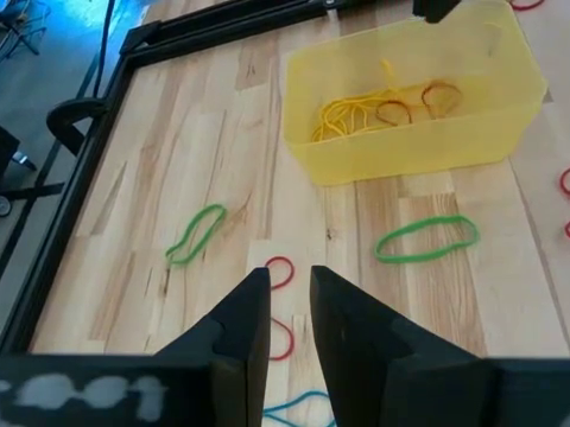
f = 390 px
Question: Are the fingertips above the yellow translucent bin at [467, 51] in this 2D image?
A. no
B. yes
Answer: A.

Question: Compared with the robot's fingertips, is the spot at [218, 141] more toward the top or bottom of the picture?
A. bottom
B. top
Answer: B.

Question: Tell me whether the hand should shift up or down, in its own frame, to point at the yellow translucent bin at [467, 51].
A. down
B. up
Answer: B.

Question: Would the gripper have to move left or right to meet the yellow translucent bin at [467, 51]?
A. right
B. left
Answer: A.

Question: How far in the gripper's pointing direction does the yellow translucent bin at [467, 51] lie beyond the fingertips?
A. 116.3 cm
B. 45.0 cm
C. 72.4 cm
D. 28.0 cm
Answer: D.

